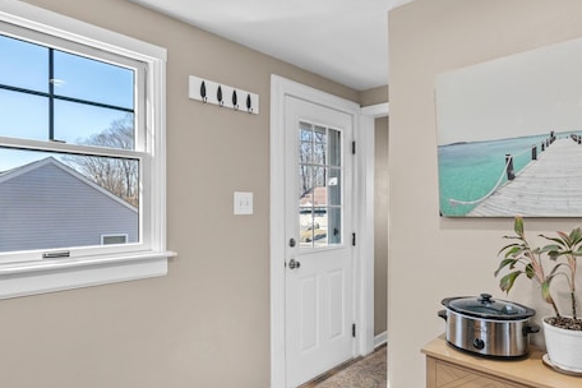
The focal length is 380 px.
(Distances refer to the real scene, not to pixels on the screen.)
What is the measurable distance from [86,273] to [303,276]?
1444mm

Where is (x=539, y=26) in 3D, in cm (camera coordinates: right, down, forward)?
(99, -67, 147)

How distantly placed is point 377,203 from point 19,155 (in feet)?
8.50

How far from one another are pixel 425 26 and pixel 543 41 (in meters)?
0.54

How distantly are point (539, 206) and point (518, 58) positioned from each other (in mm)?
601

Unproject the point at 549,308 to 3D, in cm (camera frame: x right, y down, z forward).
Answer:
(102, 45, 140)

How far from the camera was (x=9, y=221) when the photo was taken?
5.42 ft

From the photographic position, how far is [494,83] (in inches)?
61.2

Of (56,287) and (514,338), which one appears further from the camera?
(56,287)

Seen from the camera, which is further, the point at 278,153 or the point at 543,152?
the point at 278,153

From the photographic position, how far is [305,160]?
2.83 metres

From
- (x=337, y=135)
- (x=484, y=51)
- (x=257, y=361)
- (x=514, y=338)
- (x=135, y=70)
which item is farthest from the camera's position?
(x=337, y=135)

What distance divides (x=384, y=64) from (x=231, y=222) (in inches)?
60.7

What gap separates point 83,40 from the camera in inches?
72.6

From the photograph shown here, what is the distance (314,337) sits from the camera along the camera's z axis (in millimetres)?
2840

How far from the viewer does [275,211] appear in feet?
8.47

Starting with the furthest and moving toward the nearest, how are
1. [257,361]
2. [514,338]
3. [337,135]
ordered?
[337,135], [257,361], [514,338]

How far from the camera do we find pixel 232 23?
2.18 metres

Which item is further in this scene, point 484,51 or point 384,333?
point 384,333

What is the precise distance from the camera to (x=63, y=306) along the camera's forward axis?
5.65ft

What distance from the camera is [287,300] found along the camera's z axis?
2657mm

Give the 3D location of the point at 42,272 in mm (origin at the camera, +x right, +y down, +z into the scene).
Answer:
(-1026, 332, 1659)

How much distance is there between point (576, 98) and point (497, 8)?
53 centimetres
